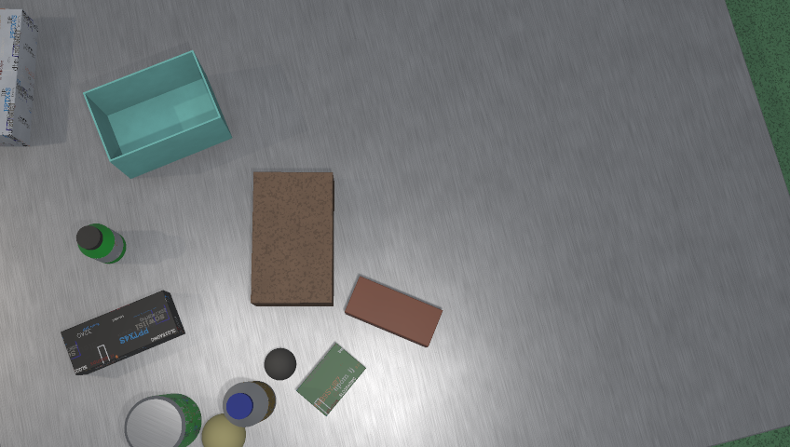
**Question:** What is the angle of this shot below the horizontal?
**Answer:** 80°.

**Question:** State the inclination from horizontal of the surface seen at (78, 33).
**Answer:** 0°.

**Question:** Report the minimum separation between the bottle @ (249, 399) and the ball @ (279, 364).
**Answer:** 1.1 cm.

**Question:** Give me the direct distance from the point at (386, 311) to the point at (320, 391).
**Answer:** 13.5 cm.

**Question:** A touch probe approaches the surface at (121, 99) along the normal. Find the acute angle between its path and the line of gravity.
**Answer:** 90°.

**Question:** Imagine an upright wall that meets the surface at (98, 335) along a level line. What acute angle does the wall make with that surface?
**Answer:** 90°.

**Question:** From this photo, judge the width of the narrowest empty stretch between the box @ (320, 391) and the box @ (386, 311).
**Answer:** 4.1 cm.

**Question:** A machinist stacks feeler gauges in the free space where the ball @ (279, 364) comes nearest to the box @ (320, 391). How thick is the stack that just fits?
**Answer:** 1.8 cm.

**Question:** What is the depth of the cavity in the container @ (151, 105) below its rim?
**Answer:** 9.7 cm.

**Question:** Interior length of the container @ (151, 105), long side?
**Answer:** 14.8 cm.

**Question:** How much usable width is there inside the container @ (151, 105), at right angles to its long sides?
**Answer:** 9.6 cm.

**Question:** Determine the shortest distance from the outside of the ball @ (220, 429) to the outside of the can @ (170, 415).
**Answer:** 0.7 cm.

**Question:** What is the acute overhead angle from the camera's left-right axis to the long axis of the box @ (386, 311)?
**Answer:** 22°.

